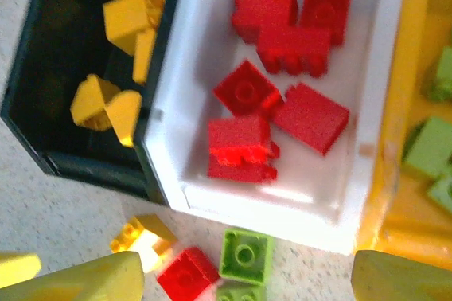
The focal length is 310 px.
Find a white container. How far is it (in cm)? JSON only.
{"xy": [313, 207], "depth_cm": 18.6}
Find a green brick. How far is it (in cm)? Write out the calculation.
Position in the image: (247, 251)
Edges: (222, 252), (271, 260)
Apparent size = √((271 - 222)² + (260 - 252)²) = 50 px
True size ≈ 3.4 cm
Distance = focal length · true size / apparent size = 310 · 3.4 / 50 = 21.1 cm
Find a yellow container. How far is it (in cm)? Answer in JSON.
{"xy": [403, 224], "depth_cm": 18.3}
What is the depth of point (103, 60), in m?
0.280
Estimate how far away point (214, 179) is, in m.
0.212
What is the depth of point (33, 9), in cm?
21.6
